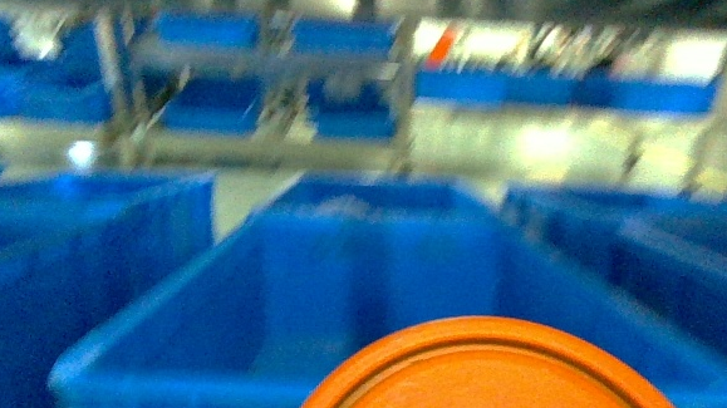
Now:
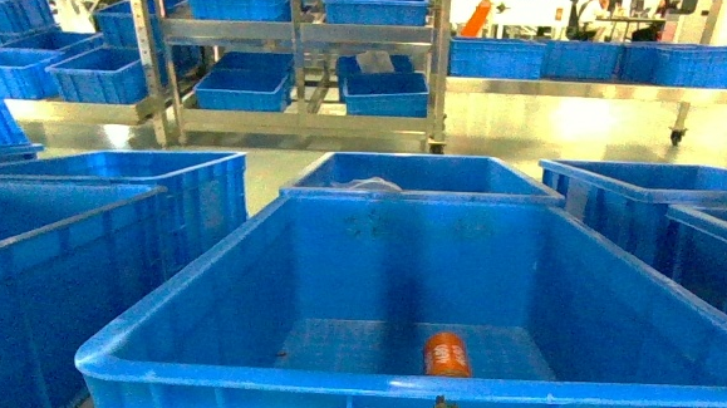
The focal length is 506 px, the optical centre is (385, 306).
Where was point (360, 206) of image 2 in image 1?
[327, 230]
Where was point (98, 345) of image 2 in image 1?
[72, 359]
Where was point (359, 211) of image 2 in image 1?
[326, 235]
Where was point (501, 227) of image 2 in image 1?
[463, 246]
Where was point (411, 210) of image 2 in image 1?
[376, 234]
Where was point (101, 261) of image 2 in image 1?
[70, 282]
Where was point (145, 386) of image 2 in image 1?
[120, 396]
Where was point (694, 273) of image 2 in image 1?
[643, 286]
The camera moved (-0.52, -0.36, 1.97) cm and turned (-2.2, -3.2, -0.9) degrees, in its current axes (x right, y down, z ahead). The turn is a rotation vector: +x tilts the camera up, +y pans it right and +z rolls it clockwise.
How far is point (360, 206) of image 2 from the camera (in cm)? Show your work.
In image 1: (327, 230)
Lens distortion: small
Without the rotation = (327, 230) rotated by (2.2, 3.2, 0.9) degrees = (357, 210)
Parallax in y = 210 − 206 = 4 px, too small to triangulate
Depth by eye ≈ 58.6 cm
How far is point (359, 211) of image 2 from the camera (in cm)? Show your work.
In image 1: (326, 235)
Lens distortion: small
Without the rotation = (326, 235) rotated by (2.2, 3.2, 0.9) degrees = (355, 215)
Parallax in x = 355 − 359 = -4 px, too small to triangulate
Depth by eye ≈ 58.7 cm
